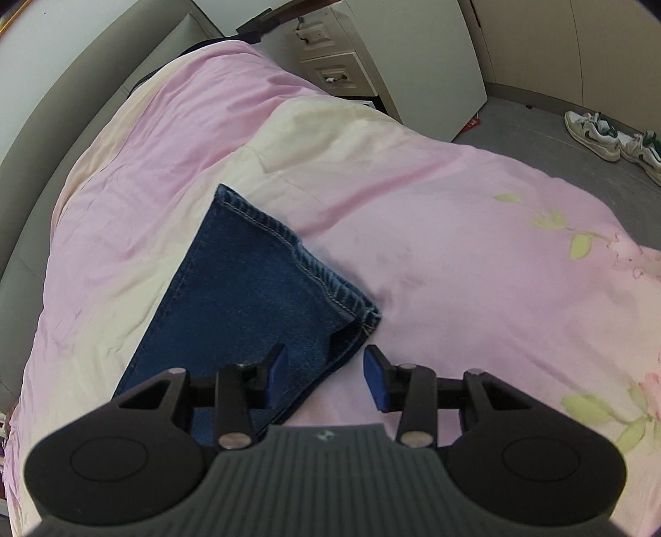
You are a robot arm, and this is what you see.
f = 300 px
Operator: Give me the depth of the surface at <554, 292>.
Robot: 12.4 cm
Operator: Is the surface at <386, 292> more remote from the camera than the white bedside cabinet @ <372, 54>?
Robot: no
